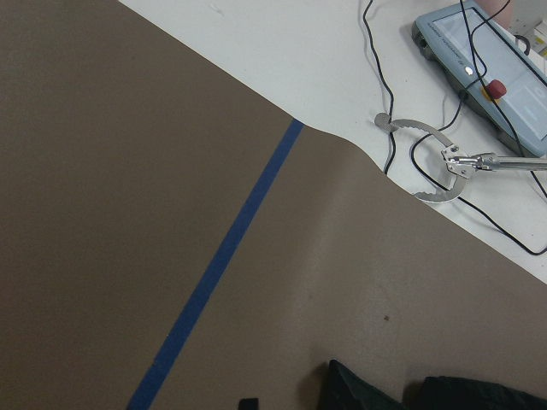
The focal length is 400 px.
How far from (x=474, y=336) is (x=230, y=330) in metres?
0.19

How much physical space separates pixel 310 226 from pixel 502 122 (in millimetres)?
481

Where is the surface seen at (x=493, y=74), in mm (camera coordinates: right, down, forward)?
(365, -221, 659)

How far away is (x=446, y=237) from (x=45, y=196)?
0.980 ft

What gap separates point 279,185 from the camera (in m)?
0.29

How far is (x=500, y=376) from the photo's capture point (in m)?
0.29

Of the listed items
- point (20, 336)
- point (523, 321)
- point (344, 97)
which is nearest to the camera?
point (20, 336)

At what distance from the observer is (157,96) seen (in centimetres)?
28.7

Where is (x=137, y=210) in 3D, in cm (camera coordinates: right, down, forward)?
(-8.4, 0.2, 24.3)

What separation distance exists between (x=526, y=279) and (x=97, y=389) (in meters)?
0.35

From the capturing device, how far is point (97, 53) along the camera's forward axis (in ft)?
0.93

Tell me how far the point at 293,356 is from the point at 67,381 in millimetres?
122

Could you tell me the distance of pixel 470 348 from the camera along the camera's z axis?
0.29 meters

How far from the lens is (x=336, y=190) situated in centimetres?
31.0

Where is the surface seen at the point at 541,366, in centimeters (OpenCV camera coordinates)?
(21.3, 12.7, 31.4)

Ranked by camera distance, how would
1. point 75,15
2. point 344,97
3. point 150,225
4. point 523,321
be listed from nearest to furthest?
point 150,225, point 75,15, point 523,321, point 344,97

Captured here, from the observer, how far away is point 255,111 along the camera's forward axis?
0.32 m

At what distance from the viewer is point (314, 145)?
32.1 centimetres

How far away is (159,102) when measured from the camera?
0.934ft

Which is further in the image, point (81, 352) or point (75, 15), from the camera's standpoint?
point (75, 15)

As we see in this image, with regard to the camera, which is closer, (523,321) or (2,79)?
(2,79)

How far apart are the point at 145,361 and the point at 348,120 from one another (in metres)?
0.40
